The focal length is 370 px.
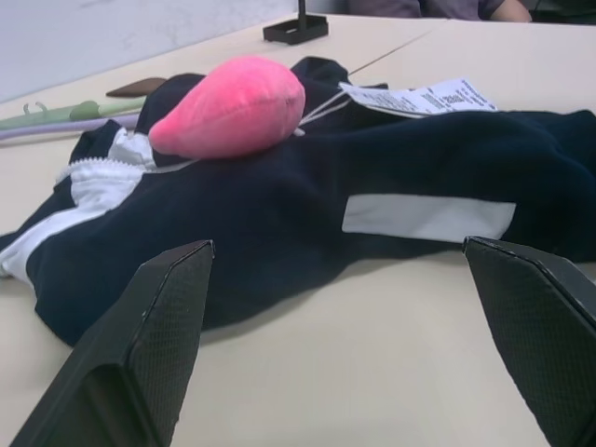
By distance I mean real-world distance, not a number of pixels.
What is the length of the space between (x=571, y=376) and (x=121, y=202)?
0.222 metres

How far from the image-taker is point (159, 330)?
0.215 ft

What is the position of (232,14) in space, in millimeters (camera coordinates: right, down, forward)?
(-133, -427, 737)

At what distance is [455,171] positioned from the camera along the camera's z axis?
7.67 inches

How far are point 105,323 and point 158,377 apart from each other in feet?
0.043

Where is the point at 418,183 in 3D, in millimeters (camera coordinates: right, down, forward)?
(66, -22, 201)

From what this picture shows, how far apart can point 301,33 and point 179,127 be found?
0.585m

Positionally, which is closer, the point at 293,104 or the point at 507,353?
the point at 507,353

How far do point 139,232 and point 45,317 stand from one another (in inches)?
2.20

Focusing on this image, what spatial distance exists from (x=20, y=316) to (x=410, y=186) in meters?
0.233

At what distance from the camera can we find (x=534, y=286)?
0.238 feet

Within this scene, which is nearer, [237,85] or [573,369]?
[573,369]

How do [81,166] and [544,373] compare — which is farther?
[81,166]

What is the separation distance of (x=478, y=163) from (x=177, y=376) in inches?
6.96

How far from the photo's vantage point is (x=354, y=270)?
20.8 cm

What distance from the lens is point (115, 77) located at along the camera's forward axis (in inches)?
23.38

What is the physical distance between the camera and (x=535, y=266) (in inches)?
2.89

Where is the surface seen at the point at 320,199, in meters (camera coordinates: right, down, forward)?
(0.012, -0.013, 0.195)

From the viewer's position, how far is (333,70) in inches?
14.59

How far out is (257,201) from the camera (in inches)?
7.36

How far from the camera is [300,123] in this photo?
0.232 m
